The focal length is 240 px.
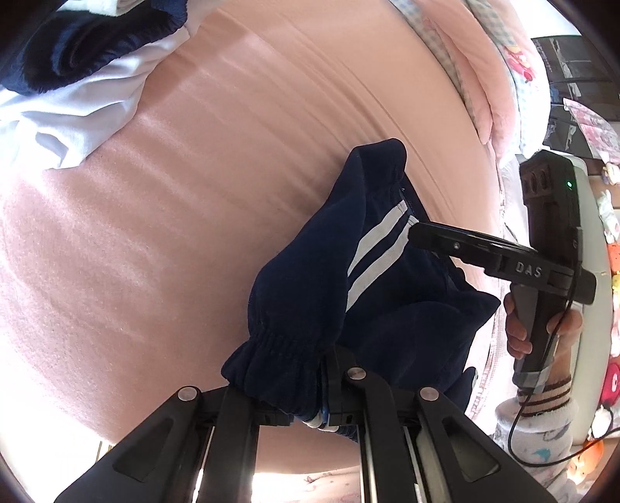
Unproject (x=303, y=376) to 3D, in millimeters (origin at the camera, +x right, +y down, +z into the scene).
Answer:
(-1, 42, 83)

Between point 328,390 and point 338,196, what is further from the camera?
point 338,196

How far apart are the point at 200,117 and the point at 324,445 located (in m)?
0.26

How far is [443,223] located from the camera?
0.27 m

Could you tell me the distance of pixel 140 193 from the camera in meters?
0.10

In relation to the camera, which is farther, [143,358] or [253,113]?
[253,113]

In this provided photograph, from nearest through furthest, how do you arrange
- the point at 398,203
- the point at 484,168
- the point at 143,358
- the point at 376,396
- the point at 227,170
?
the point at 376,396
the point at 143,358
the point at 227,170
the point at 398,203
the point at 484,168

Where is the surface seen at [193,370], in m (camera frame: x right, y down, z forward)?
(-0.061, 0.058, 0.111)

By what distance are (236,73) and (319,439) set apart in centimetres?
28.7

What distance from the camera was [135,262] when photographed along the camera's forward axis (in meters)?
0.10

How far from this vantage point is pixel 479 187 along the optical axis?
411 mm

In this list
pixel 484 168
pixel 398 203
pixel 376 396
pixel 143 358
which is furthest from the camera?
pixel 484 168

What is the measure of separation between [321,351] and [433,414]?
0.171 ft

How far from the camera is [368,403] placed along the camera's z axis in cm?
6.5

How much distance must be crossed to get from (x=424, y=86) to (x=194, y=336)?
1.557 ft

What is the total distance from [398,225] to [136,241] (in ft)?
0.64

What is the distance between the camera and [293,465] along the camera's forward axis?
0.14 metres

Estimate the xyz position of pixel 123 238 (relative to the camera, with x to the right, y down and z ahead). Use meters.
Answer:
(-0.090, -0.013, 0.092)

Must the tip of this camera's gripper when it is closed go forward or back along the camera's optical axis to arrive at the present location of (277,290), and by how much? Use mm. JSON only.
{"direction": "back", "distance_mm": 29}

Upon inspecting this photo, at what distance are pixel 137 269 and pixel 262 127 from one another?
0.11 metres

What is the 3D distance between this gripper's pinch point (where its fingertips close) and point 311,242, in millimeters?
48

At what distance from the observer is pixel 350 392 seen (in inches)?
3.01

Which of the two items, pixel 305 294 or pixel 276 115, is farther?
pixel 276 115

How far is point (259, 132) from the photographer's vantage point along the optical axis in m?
0.13

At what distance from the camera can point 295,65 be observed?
0.15 meters

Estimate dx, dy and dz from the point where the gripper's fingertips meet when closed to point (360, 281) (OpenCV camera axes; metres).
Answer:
(0.041, -0.022, 0.043)

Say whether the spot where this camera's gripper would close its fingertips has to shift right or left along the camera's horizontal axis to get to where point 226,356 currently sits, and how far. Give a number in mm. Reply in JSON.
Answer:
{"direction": "left", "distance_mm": 45}
